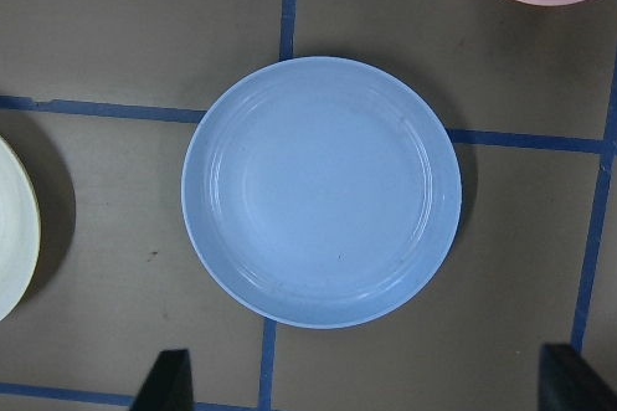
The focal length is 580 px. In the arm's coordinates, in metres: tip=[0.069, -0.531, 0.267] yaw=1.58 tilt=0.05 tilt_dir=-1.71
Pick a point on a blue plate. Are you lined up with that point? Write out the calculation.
Blue plate: pixel (320, 180)
Going straight down, the gripper lands at: (354, 191)
Gap right in the picture: about -0.025 m
Gap up in the picture: about 0.008 m
Picture right, in the arm's axes = (cos(yaw), sin(yaw)) = (cos(1.58), sin(1.58)) = (-0.009, 1.000)
Picture up, in the arm's axes = (-sin(yaw), cos(yaw)) = (-1.000, -0.009)
Move = gap right * picture right + gap up * picture up = -0.025 * (-0.009, 1.000) + 0.008 * (-1.000, -0.009) = (-0.008, -0.025) m
Target = tip + move = (0.069, -0.531) + (-0.008, -0.025) = (0.061, -0.556) m
Length of the move = sqrt((-0.008)^2 + (-0.025)^2) = 0.026 m
Lined up (within 0.02 m)? 0.026 >= 0.02, so no
